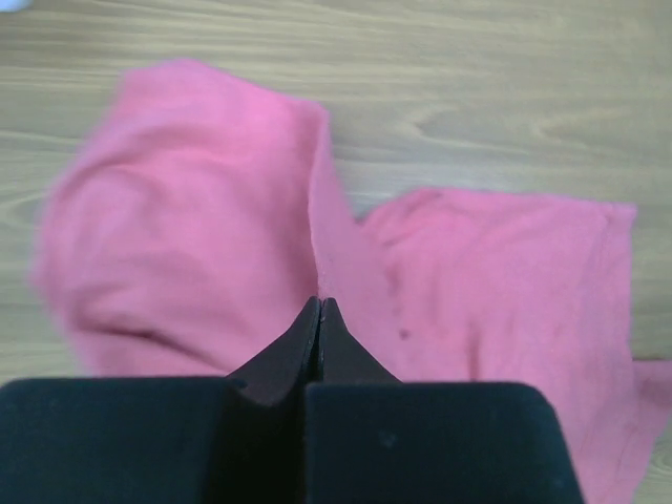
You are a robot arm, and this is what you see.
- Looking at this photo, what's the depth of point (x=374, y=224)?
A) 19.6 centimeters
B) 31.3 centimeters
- B)
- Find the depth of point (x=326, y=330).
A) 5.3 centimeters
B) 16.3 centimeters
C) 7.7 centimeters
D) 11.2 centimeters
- D)
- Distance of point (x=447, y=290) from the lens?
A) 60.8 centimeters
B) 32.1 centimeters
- B)
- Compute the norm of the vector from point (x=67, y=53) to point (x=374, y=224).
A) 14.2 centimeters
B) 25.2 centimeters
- B)
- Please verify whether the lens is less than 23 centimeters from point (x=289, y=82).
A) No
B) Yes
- A)
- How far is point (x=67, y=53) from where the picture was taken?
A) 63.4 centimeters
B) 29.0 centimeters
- B)
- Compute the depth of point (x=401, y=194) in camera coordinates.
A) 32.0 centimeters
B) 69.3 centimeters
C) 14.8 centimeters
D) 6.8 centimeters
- A)
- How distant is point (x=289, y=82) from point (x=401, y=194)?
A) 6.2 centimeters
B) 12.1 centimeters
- B)
